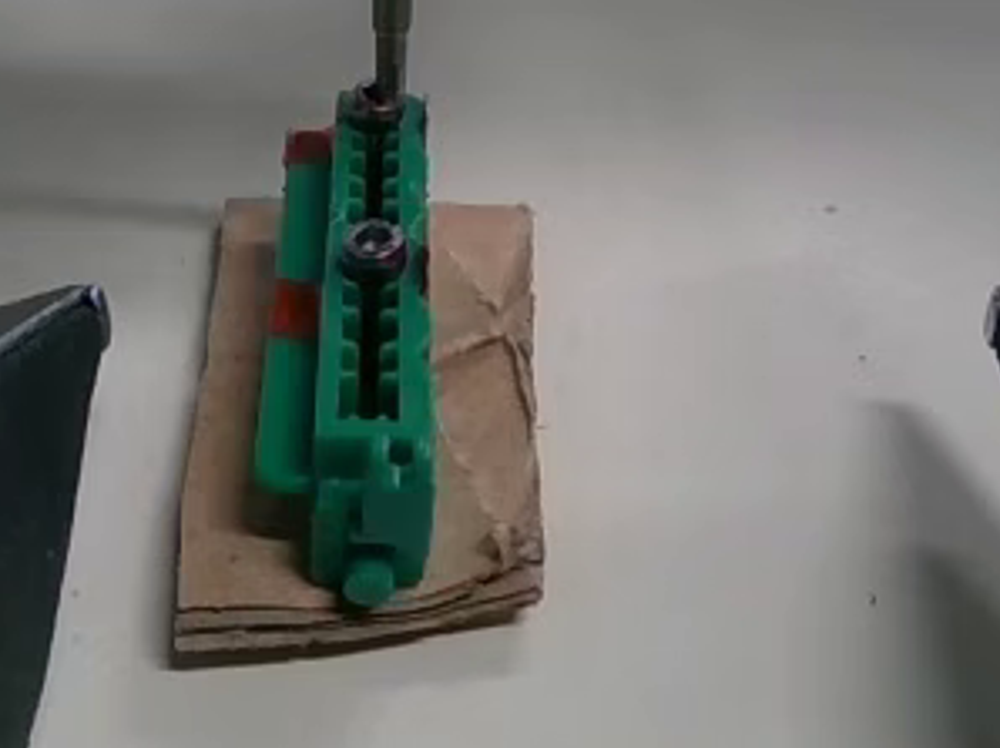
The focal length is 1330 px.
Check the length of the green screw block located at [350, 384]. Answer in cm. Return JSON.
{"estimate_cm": 4.1}
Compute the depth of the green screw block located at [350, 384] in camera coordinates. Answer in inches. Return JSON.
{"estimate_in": 3.8}
